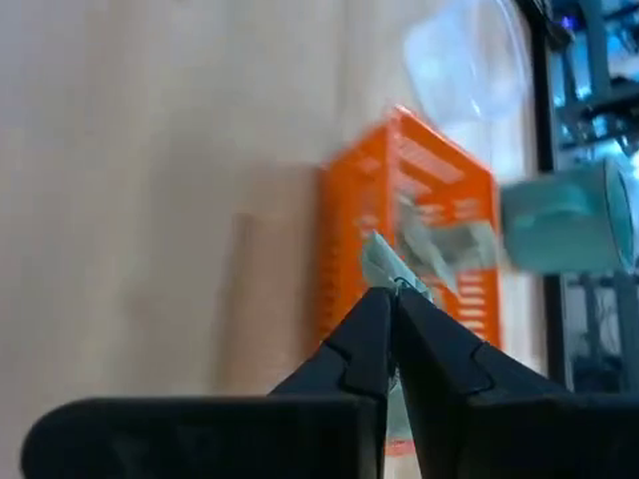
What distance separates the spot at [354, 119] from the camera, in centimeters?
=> approx. 26.7cm
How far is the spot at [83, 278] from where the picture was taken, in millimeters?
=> approx. 150mm
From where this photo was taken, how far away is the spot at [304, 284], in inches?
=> approx. 8.6in
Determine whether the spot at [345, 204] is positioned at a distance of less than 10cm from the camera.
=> no
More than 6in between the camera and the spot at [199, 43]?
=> yes
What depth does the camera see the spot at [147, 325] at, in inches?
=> approx. 6.4in
